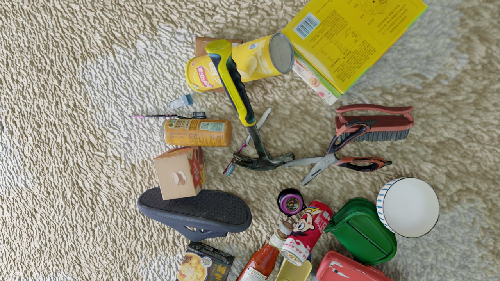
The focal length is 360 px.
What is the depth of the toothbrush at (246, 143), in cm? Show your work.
Edge pixels: (271, 107), (225, 175)
Real size across the view ≈ 17.8 cm
Size in the image = √((271 − 225)² + (175 − 107)²) = 82 px
Distance from the camera = focal length × real size / size in the image = 360 × 17.8 / 82 = 78.1 cm
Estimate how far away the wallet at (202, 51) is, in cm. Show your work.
Edge pixels: (218, 38), (218, 92)
Real size across the view ≈ 11.5 cm
Size in the image = 92 − 38 = 54 px
Distance from the camera = focal length × real size / size in the image = 360 × 11.5 / 54 = 76.7 cm
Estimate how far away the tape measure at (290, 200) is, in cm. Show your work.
Edge pixels: (284, 189), (295, 214)
Real size across the view ≈ 6.0 cm
Size in the image = √((295 − 284)² + (214 − 189)²) = 27 px
Distance from the camera = focal length × real size / size in the image = 360 × 6.0 / 27 = 80.0 cm
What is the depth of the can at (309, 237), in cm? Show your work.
Edge pixels: (324, 203), (289, 261)
Real size across the view ≈ 13.9 cm
Size in the image = √((324 − 289)² + (261 − 203)²) = 68 px
Distance from the camera = focal length × real size / size in the image = 360 × 13.9 / 68 = 73.6 cm
